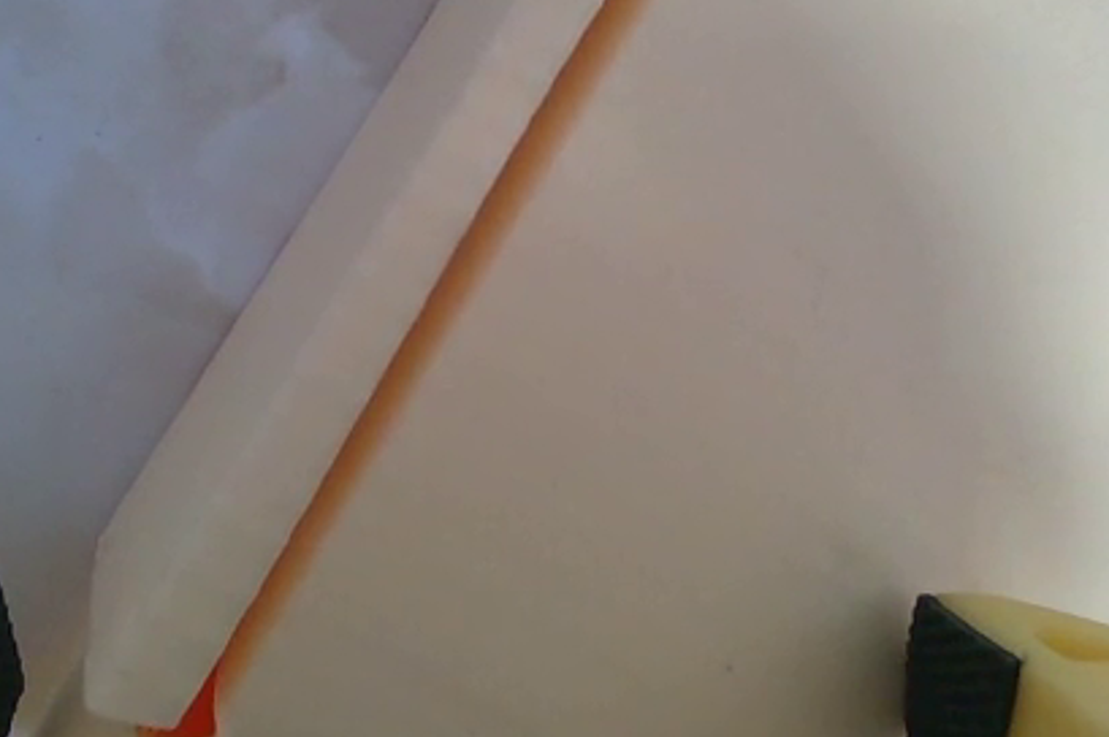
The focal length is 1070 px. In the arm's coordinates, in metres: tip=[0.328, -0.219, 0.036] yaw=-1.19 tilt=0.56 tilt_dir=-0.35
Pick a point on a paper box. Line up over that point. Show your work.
Paper box: pixel (765, 350)
Spot straight below the gripper: (454, 641)
Offset right in the picture ≈ 0.020 m
Offset up in the picture ≈ 0.026 m
Picture right, in the arm's axes = (cos(yaw), sin(yaw)) = (cos(-1.19), sin(-1.19)) = (0.372, -0.928)
Picture up, in the arm's axes = (-sin(yaw), cos(yaw)) = (0.928, 0.372)
Move = offset right * picture right + offset up * picture up = 0.020 * (0.372, -0.928) + 0.026 * (0.928, 0.372) = (0.032, -0.009) m
Goal = tip + move = (0.328, -0.219) + (0.032, -0.009) = (0.360, -0.228) m
Length of the move = sqrt(0.032^2 + (-0.009)^2) = 0.033 m
Lined up to begin with (within 0.02 m)? 0.033 >= 0.02, so no
